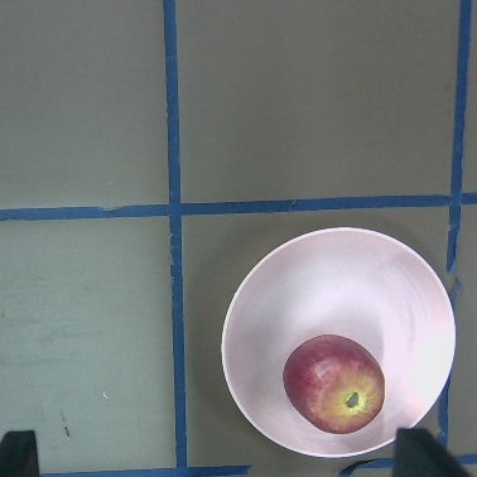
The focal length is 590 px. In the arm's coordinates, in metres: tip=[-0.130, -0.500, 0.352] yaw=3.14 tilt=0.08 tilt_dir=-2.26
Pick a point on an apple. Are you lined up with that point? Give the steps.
Apple: at (333, 381)
Going straight down, the gripper lands at: (174, 286)
Offset right in the image ≈ 0.119 m
Offset up in the image ≈ -0.067 m
Image right, in the arm's axes = (cos(yaw), sin(yaw)) = (cos(3.14), sin(3.14)) = (-1.000, 0.002)
Image up, in the arm's axes = (-sin(yaw), cos(yaw)) = (-0.002, -1.000)
Move = offset right × image right + offset up × image up = 0.119 × (-1.000, 0.002) + (-0.067) × (-0.002, -1.000) = (-0.119, 0.067) m
Target = tip + move = (-0.130, -0.500) + (-0.119, 0.067) = (-0.249, -0.433) m
Length of the move = √((-0.119)² + 0.067²) = 0.137 m
Lined up (within 0.02 m)? 0.137 ≥ 0.02, so no
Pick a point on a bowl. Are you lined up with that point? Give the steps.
Bowl: at (353, 283)
Going straight down, the gripper lands at: (174, 286)
Offset right in the image ≈ 0.155 m
Offset up in the image ≈ 0.000 m
Image right, in the arm's axes = (cos(yaw), sin(yaw)) = (cos(3.14), sin(3.14)) = (-1.000, 0.002)
Image up, in the arm's axes = (-sin(yaw), cos(yaw)) = (-0.002, -1.000)
Move = offset right × image right + offset up × image up = 0.155 × (-1.000, 0.002) + 0.000 × (-0.002, -1.000) = (-0.155, 0.000) m
Target = tip + move = (-0.130, -0.500) + (-0.155, 0.000) = (-0.285, -0.500) m
Length of the move = √((-0.155)² + 0.000²) = 0.155 m
Lined up (within 0.02 m)? 0.155 ≥ 0.02, so no
